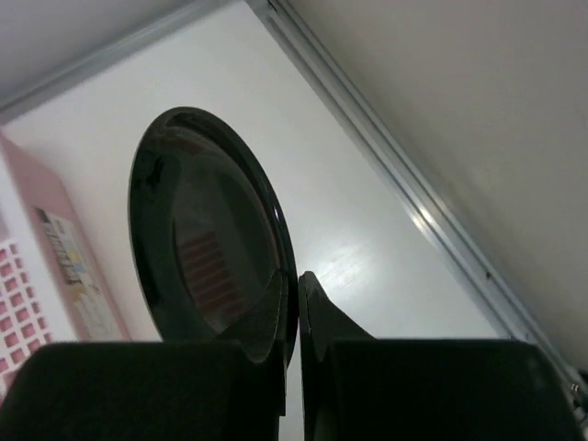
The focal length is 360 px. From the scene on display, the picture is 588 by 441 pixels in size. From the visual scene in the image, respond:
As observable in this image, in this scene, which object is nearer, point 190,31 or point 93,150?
point 93,150

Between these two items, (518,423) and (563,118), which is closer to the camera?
(518,423)

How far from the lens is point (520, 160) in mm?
332

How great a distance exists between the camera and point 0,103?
0.49 metres

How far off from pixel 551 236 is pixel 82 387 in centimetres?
41.6

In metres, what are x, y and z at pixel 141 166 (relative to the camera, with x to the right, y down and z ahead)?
(-0.093, -0.034, 0.210)

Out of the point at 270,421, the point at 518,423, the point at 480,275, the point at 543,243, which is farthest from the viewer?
the point at 480,275

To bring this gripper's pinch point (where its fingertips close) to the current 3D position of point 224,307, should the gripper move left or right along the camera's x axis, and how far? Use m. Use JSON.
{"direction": "left", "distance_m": 0.039}

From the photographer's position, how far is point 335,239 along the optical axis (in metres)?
0.44

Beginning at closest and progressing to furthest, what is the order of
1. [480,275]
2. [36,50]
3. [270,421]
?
[270,421] → [480,275] → [36,50]

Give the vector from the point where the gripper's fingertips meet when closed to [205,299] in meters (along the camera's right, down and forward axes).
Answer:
(-0.052, 0.022, 0.060)

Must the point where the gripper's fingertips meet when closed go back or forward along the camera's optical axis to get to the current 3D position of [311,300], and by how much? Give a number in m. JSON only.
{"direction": "back", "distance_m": 0.042}

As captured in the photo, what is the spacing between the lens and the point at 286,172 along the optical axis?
461mm

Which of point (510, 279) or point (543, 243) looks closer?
point (543, 243)

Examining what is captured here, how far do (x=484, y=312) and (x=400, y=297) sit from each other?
10.0cm

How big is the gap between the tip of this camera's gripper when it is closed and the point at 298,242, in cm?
29.0

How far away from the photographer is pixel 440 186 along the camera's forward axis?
0.47 m

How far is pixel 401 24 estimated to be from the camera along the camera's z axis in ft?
1.21

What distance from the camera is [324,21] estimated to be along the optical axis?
0.50 metres

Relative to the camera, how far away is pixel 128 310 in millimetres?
416

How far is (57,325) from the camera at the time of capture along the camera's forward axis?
0.899 ft

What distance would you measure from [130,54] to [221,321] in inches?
18.49

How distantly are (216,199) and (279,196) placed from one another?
10.57 inches

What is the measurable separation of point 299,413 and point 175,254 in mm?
265

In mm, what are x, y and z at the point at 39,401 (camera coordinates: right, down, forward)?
(-22, 15, 31)

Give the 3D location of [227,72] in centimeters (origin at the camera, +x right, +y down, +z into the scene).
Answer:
(-10.1, -21.1, 49.7)

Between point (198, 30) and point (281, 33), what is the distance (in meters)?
0.12
